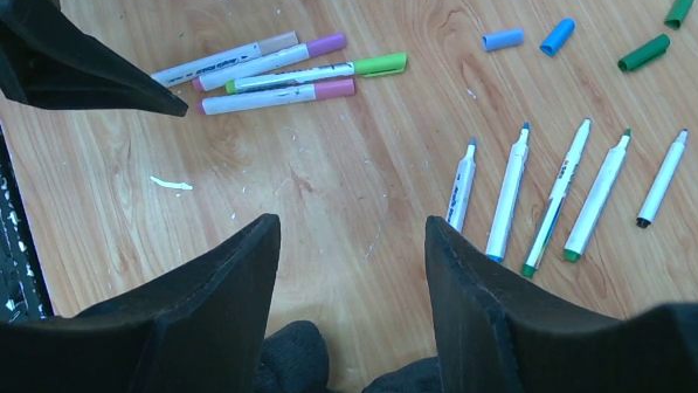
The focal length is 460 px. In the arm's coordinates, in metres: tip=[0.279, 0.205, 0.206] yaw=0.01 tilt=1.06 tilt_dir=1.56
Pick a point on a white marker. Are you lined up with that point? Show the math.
White marker: pixel (667, 173)
Where the gripper would land if lowered straight down: (354, 244)
Gap right in the picture ≈ 0.234 m
Gap up in the picture ≈ 0.051 m
Picture right, in the arm's axes = (cos(yaw), sin(yaw)) = (cos(0.01), sin(0.01)) = (1.000, 0.010)
Picture up, in the arm's axes = (-sin(yaw), cos(yaw)) = (-0.010, 1.000)
Move = gap right × picture right + gap up × picture up = 0.234 × (1.000, 0.010) + 0.051 × (-0.010, 1.000) = (0.233, 0.053) m
Goal = tip + move = (0.279, 0.205) + (0.233, 0.053) = (0.512, 0.258) m
Distance to move = √(0.233² + 0.053²) = 0.239 m
Lined up (within 0.02 m)? 0.239 ≥ 0.02, so no
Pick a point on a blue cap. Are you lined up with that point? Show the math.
Blue cap: pixel (552, 45)
Where the gripper would land if lowered straight down: (354, 244)
Gap right in the picture ≈ 0.154 m
Gap up in the picture ≈ 0.152 m
Picture right, in the arm's axes = (cos(yaw), sin(yaw)) = (cos(0.01), sin(0.01)) = (1.000, 0.010)
Picture up, in the arm's axes = (-sin(yaw), cos(yaw)) = (-0.010, 1.000)
Move = gap right × picture right + gap up × picture up = 0.154 × (1.000, 0.010) + 0.152 × (-0.010, 1.000) = (0.152, 0.154) m
Goal = tip + move = (0.279, 0.205) + (0.152, 0.154) = (0.431, 0.359) m
Distance to move = √(0.152² + 0.154²) = 0.216 m
Lined up (within 0.02 m)? 0.216 ≥ 0.02, so no
